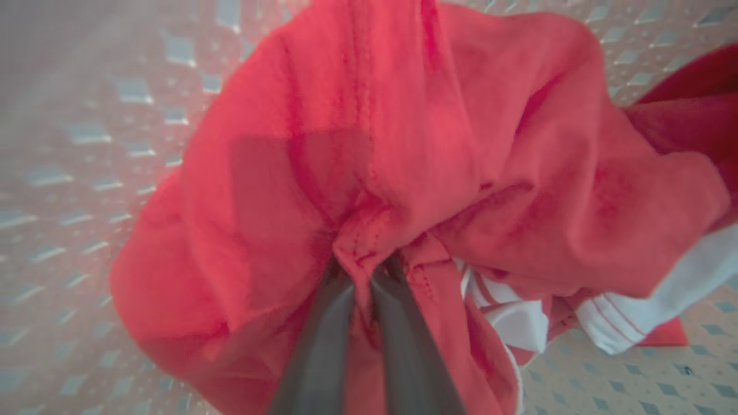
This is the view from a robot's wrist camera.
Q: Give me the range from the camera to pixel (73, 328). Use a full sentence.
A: Pixel (73, 328) has a depth from the camera of 0.109 meters.
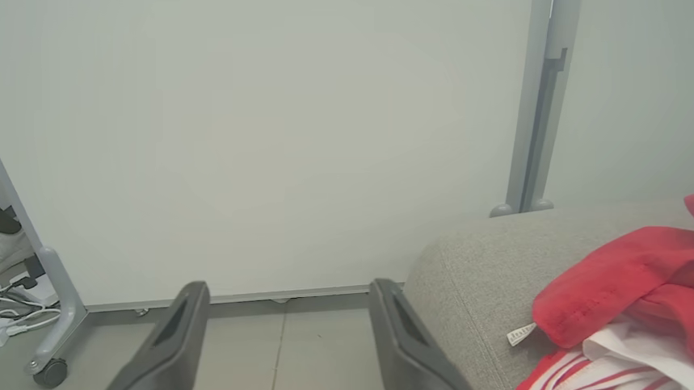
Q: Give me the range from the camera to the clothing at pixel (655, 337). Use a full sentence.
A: The clothing at pixel (655, 337) has a depth from the camera of 0.254 meters.
